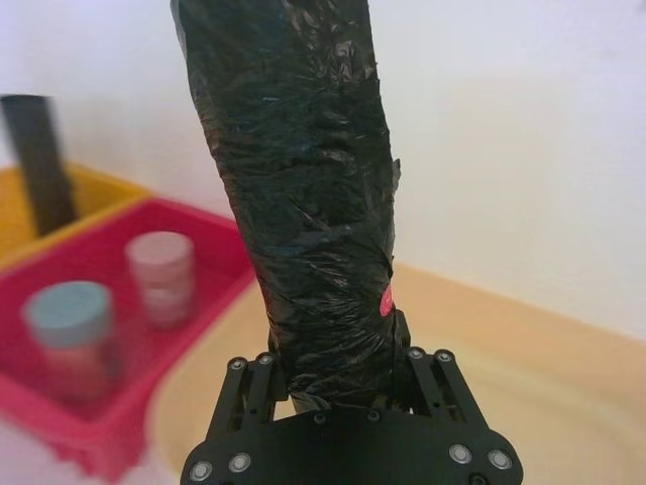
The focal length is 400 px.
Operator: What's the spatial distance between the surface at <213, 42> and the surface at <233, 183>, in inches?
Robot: Looks like 1.3 in.
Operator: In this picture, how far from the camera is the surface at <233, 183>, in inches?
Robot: Looks like 4.0 in.
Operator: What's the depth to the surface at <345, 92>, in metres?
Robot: 0.092 m from the camera.
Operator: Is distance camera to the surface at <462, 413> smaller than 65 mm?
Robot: no
